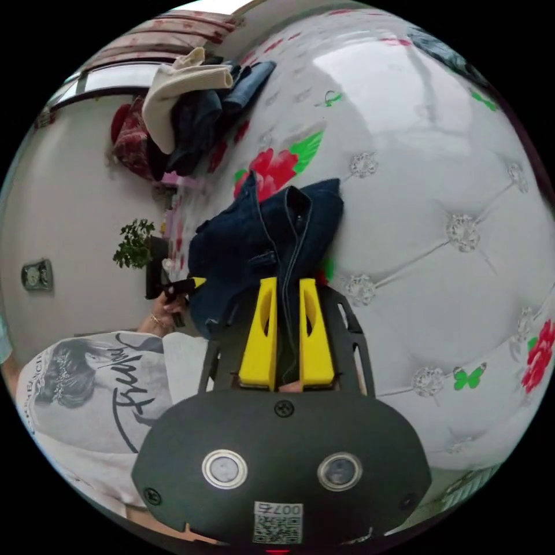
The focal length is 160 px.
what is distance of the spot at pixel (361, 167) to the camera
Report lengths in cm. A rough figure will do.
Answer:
Roughly 14 cm.
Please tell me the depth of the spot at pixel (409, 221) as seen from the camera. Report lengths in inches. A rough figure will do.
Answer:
Approximately 4 in.
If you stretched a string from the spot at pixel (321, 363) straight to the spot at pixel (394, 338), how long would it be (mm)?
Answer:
About 109 mm, straight-line.
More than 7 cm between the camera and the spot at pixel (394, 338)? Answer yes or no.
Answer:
yes
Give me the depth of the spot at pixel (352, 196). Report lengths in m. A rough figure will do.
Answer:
That's 0.15 m.
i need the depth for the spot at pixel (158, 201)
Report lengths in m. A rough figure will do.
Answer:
Around 1.21 m.
